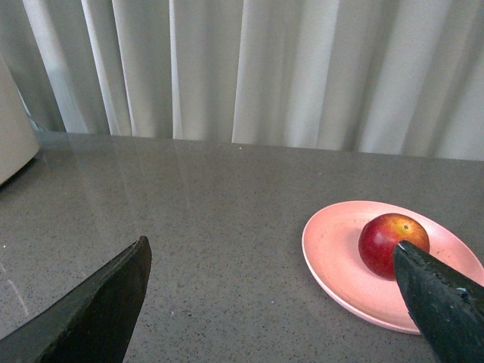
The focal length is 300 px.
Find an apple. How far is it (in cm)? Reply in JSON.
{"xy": [386, 240], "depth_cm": 35.5}
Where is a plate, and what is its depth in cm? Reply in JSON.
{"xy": [333, 253], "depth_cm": 41.9}
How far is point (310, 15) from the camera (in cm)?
58.3
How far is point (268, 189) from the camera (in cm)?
57.2
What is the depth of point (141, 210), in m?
0.52
